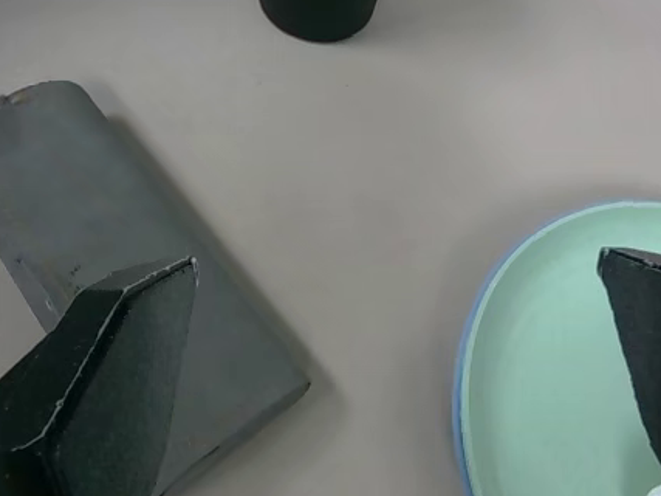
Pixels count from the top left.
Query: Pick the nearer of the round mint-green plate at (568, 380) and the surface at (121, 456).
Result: the surface at (121, 456)
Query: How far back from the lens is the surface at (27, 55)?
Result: 27.3 cm
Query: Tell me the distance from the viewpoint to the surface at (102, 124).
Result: 23.8 cm
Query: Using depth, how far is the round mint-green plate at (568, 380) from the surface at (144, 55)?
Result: 22.9 cm
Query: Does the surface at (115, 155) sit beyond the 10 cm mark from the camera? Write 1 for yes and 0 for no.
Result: 1
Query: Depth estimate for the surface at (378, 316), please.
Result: 23.5 cm
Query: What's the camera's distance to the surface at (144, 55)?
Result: 28.1 cm
